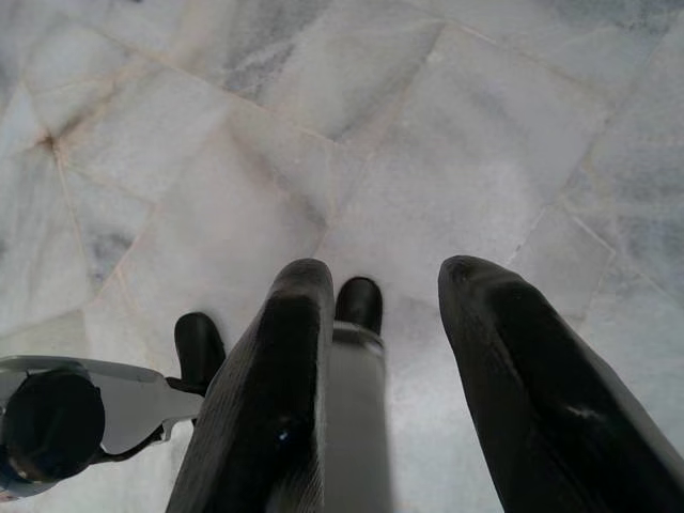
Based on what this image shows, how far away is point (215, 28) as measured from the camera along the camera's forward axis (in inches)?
29.55

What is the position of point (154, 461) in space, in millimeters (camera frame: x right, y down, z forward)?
(-302, 337, 690)

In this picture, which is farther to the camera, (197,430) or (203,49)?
(203,49)

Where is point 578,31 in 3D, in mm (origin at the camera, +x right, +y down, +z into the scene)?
(352, -328, 642)

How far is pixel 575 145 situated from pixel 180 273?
644 millimetres

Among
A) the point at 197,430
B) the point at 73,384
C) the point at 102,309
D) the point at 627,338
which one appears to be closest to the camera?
the point at 197,430

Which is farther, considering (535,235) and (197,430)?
(535,235)

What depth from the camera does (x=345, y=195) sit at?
67.5cm

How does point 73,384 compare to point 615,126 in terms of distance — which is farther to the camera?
point 615,126

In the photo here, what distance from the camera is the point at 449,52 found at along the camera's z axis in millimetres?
668

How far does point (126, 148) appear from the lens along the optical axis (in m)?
0.760

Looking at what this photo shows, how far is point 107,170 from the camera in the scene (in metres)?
0.762

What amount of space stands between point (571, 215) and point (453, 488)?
0.429m

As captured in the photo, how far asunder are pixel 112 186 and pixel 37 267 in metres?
0.201

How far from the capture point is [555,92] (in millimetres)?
640

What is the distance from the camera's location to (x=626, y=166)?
618 mm

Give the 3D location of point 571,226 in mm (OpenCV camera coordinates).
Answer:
(331, -36, 623)

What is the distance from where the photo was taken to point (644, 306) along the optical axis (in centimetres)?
60.2

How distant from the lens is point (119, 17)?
796 mm

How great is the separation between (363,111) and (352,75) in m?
0.065

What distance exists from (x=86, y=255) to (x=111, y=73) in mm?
336

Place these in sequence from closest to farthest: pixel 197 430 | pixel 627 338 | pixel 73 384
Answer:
1. pixel 197 430
2. pixel 73 384
3. pixel 627 338

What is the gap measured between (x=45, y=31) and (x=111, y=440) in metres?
0.824
